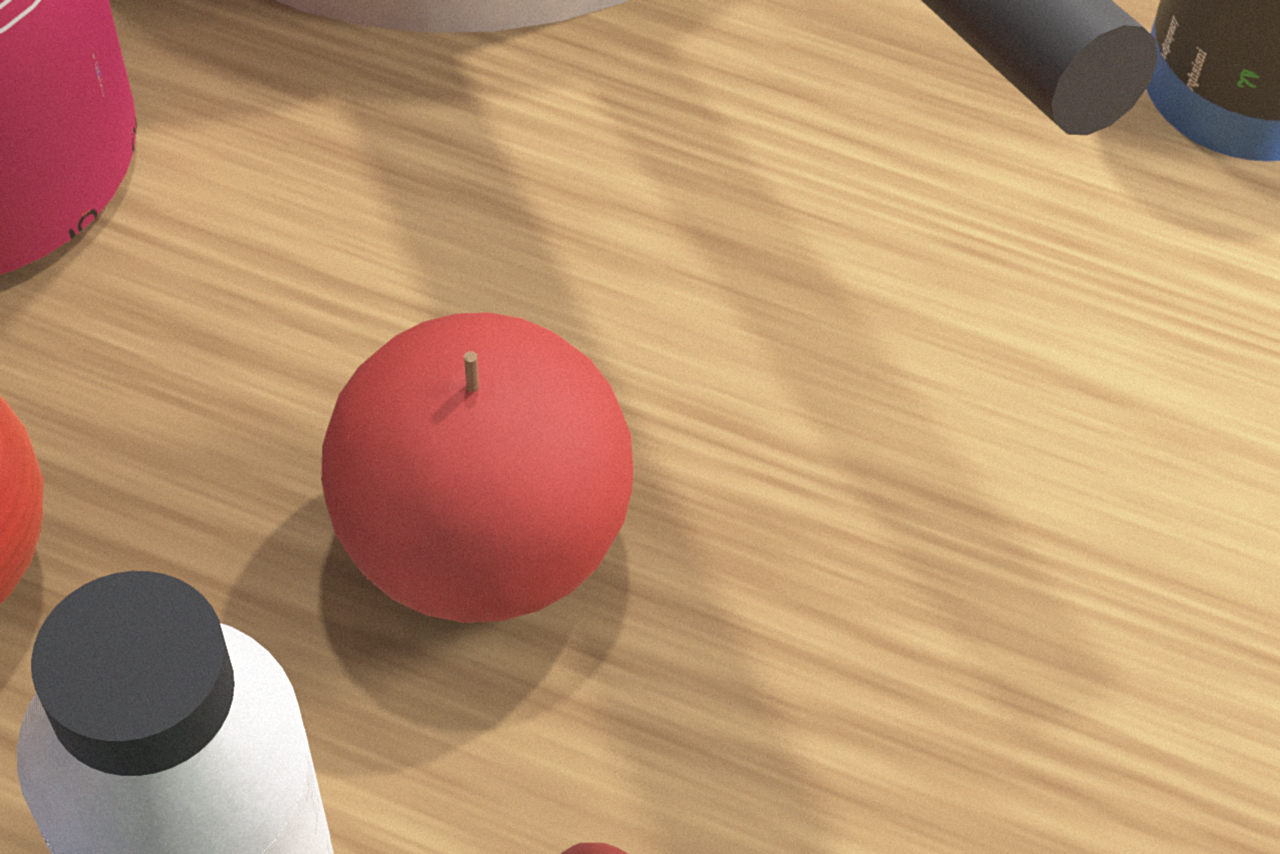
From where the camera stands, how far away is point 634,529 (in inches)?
18.80

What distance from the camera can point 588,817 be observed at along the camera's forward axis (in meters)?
0.440

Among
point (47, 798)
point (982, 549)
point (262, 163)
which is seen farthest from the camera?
point (262, 163)

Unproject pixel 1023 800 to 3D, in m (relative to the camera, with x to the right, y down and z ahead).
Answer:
(0.078, 0.076, 0.445)

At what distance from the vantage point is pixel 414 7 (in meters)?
0.549

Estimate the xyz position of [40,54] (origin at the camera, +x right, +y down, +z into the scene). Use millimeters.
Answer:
(-127, -79, 465)

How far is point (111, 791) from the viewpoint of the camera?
0.350m

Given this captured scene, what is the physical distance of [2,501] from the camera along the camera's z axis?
0.429 meters

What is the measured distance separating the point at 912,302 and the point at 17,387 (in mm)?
206

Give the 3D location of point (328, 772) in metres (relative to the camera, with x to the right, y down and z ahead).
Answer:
(-0.063, 0.070, 0.444)

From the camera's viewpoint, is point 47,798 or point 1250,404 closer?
point 47,798

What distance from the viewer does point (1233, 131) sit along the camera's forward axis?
53.3cm

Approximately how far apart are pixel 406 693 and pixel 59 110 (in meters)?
0.150

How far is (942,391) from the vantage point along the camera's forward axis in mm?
500

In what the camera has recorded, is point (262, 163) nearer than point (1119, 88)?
No

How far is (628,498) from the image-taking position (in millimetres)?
448

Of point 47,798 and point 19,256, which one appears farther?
point 19,256

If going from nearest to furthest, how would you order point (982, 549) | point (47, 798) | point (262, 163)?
1. point (47, 798)
2. point (982, 549)
3. point (262, 163)

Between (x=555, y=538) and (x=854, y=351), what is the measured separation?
0.109m

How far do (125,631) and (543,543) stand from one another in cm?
10.2

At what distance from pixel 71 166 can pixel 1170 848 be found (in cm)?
28.1

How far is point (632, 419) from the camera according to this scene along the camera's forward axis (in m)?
0.493

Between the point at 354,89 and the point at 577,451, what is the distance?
0.521ft
